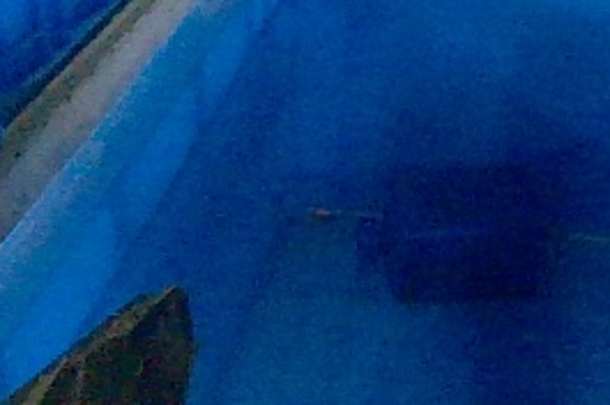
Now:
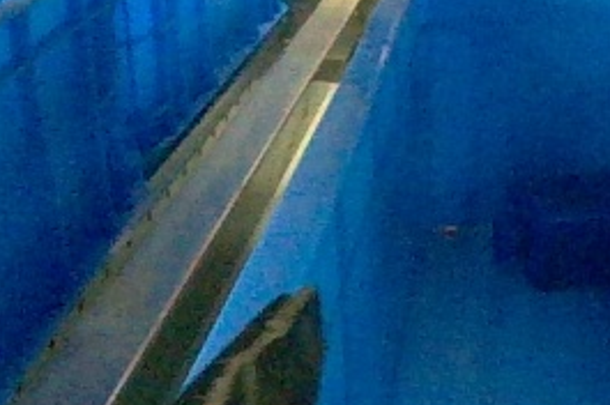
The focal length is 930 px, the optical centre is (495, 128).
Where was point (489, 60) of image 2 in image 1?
[366, 38]
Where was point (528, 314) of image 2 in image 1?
[383, 333]
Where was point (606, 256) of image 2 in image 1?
[479, 272]
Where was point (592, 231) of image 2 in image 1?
[463, 246]
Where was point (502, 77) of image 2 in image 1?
[382, 56]
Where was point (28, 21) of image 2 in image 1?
out of view
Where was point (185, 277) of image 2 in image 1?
hidden
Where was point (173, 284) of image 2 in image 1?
out of view
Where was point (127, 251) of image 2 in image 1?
out of view
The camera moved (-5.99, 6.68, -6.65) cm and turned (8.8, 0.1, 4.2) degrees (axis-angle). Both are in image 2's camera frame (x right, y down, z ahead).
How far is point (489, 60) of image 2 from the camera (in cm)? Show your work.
In image 1: (366, 38)
Lens distortion: small
Corrected for the turn = (366, 38) rotated by (-8.8, -0.1, -4.2) degrees = (364, 191)
Shift in y = 191 - 60 = 131 px
Pixels from centre = 191 - 128 = 63 px
Depth = (focal length * move down - pixels from centre * move ahead) / shift = (930 * 6.68 - 63 * (-6.65)) / 131 = (6212.4 - (-418.95)) / 131 = 6631.35 / 131 = 50.6 cm
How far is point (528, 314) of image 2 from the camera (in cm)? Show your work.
In image 1: (383, 333)
Lens distortion: small
Corrected for the turn = (383, 333) rotated by (-8.8, -0.1, -4.2) degrees = (397, 498)
Shift in y = 498 - 314 = 184 px
Pixels from centre = 498 - 128 = 370 px
Depth = (focal length * move down - pixels from centre * move ahead) / shift = (930 * 6.68 - 370 * (-6.65)) / 184 = (6212.4 - (-2460.5)) / 184 = 8672.9 / 184 = 47.1 cm
